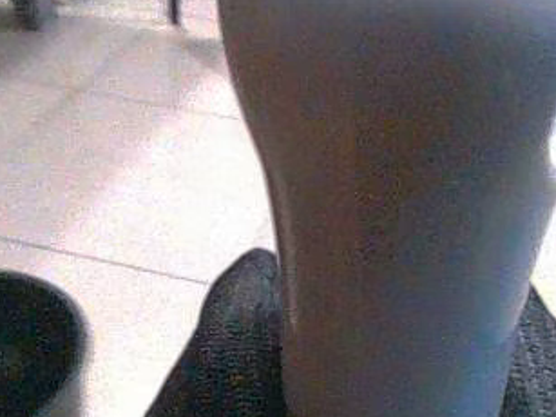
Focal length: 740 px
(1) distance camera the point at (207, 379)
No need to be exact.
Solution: 0.07 meters
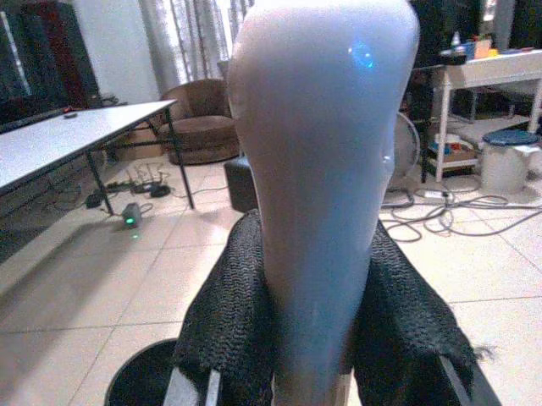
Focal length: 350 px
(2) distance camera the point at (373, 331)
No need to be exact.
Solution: 0.06 meters
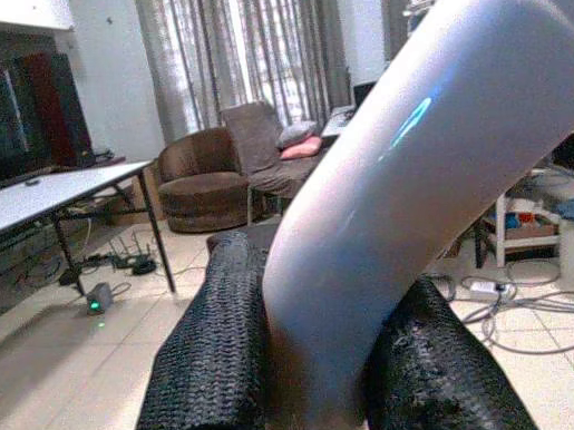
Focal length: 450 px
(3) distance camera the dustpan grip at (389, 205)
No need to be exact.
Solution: 0.06 meters
